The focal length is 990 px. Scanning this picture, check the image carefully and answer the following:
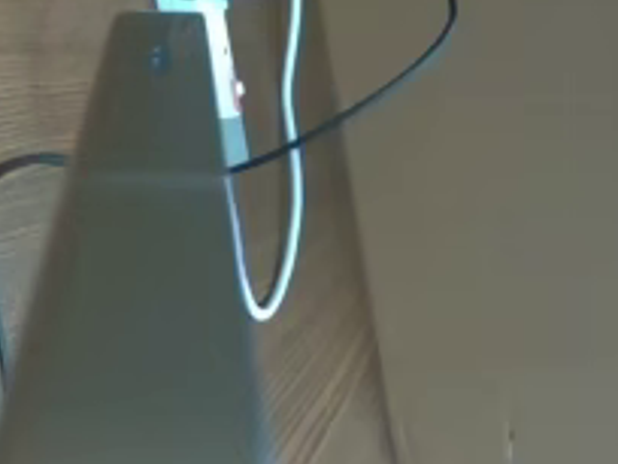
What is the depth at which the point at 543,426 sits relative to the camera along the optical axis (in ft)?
3.217

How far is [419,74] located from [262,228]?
324 mm

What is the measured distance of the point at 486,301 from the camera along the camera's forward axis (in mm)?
970

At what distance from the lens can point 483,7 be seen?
3.029 feet

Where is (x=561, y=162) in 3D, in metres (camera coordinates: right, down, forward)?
(0.220, -0.062, 0.932)

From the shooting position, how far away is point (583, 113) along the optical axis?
0.921 m

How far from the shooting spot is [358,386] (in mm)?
903

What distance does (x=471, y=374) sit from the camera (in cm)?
98.7

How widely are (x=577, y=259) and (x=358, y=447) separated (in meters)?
0.265

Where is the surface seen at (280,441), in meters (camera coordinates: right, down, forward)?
(-0.022, 0.142, 0.673)

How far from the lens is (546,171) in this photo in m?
0.936

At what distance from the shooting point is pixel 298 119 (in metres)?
0.822

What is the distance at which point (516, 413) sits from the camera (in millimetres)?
983

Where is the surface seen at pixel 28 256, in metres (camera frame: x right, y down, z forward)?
(-0.114, 0.010, 0.388)
